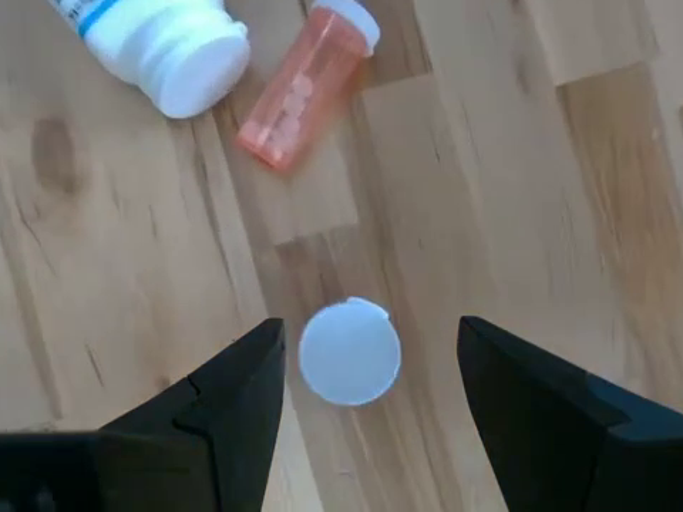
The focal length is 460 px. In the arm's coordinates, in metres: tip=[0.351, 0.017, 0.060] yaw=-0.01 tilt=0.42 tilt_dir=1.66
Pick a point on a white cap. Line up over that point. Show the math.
White cap: at (349, 356)
Going straight down, the gripper lands at: (378, 331)
Gap right in the picture ≈ -0.008 m
Gap up in the picture ≈ -0.007 m
Picture right, in the arm's axes = (cos(yaw), sin(yaw)) = (cos(-0.01), sin(-0.01)) = (1.000, -0.010)
Picture up, in the arm's axes = (-sin(yaw), cos(yaw)) = (0.010, 1.000)
Move = gap right × picture right + gap up × picture up = -0.008 × (1.000, -0.010) + (-0.007) × (0.010, 1.000) = (-0.008, -0.007) m
Target = tip + move = (0.351, 0.017) + (-0.008, -0.007) = (0.343, 0.010) m
Distance to move = √((-0.008)² + (-0.007)²) = 0.011 m
Already lined up (within 0.02 m)? 0.011 < 0.02, so yes
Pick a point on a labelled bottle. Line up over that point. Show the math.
Labelled bottle: at (336, 40)
Going straight down, the gripper lands at: (378, 331)
Gap right in the picture ≈ -0.013 m
Gap up in the picture ≈ 0.099 m
Picture right, in the arm's axes = (cos(yaw), sin(yaw)) = (cos(-0.01), sin(-0.01)) = (1.000, -0.010)
Picture up, in the arm's axes = (-sin(yaw), cos(yaw)) = (0.010, 1.000)
Move = gap right × picture right + gap up × picture up = -0.013 × (1.000, -0.010) + 0.099 × (0.010, 1.000) = (-0.012, 0.099) m
Target = tip + move = (0.351, 0.017) + (-0.012, 0.099) = (0.339, 0.116) m
Distance to move = √((-0.012)² + 0.099²) = 0.100 m
Already lined up (within 0.02 m)? 0.100 ≥ 0.02, so no
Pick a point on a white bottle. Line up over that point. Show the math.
White bottle: at (170, 43)
Going straight down, the gripper lands at: (378, 331)
Gap right in the picture ≈ -0.065 m
Gap up in the picture ≈ 0.087 m
Picture right, in the arm's axes = (cos(yaw), sin(yaw)) = (cos(-0.01), sin(-0.01)) = (1.000, -0.010)
Picture up, in the arm's axes = (-sin(yaw), cos(yaw)) = (0.010, 1.000)
Move = gap right × picture right + gap up × picture up = -0.065 × (1.000, -0.010) + 0.087 × (0.010, 1.000) = (-0.064, 0.088) m
Target = tip + move = (0.351, 0.017) + (-0.064, 0.088) = (0.287, 0.105) m
Distance to move = √((-0.064)² + 0.088²) = 0.109 m
Already lined up (within 0.02 m)? 0.109 ≥ 0.02, so no
